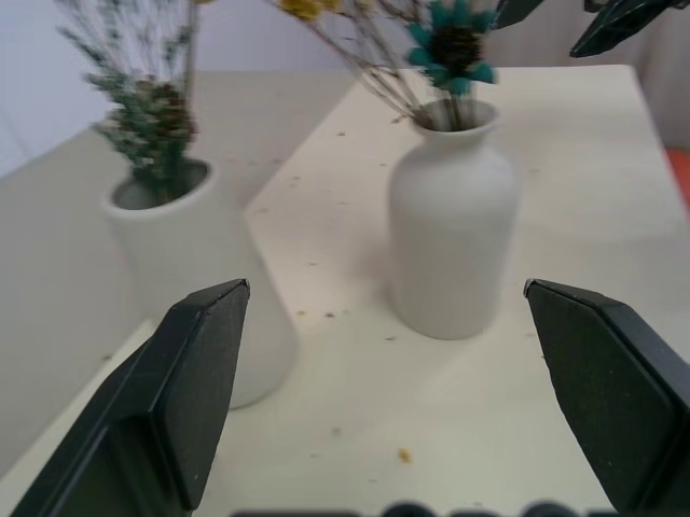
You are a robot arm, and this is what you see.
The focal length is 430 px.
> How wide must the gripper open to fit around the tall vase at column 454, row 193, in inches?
2.6 inches
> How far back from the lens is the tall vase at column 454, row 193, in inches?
8.4 inches
